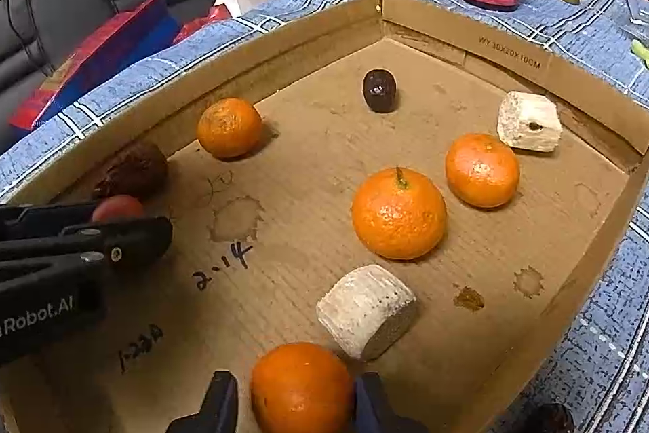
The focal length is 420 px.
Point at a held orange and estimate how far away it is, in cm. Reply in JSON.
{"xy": [302, 404], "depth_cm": 9.9}
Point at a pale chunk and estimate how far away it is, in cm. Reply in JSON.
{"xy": [366, 311], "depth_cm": 12.5}
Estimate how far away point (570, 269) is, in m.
0.149
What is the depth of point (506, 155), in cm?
15.1
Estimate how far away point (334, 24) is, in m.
0.236
